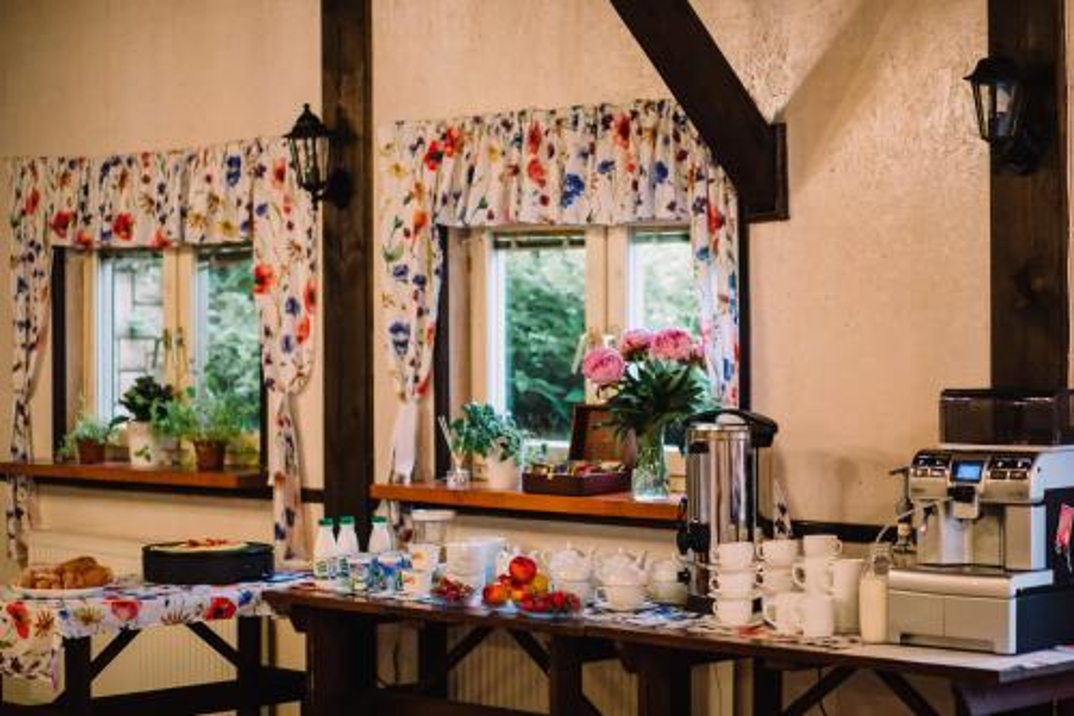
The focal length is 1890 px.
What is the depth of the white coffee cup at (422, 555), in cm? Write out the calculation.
Edges: (407, 552), (441, 552)
Real size ≈ 10.1 cm
Apparent size = 441 - 407 = 34 px
Distance = focal length · real size / apparent size = 1890 · 10.1 / 34 = 561.4 cm
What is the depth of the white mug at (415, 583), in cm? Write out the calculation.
Edges: (401, 583), (433, 583)
Real size ≈ 9.5 cm
Apparent size = 433 - 401 = 32 px
Distance = focal length · real size / apparent size = 1890 · 9.5 / 32 = 561.1 cm
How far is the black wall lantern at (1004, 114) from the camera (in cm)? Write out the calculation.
Edges: (997, 55), (1027, 173)
Real size ≈ 32.8 cm
Apparent size = √((1027 - 997)² + (173 - 55)²) = 122 px
Distance = focal length · real size / apparent size = 1890 · 32.8 / 122 = 508.1 cm
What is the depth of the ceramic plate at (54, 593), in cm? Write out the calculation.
Edges: (7, 593), (99, 593)
Real size ≈ 28.9 cm
Apparent size = 99 - 7 = 92 px
Distance = focal length · real size / apparent size = 1890 · 28.9 / 92 = 593.7 cm
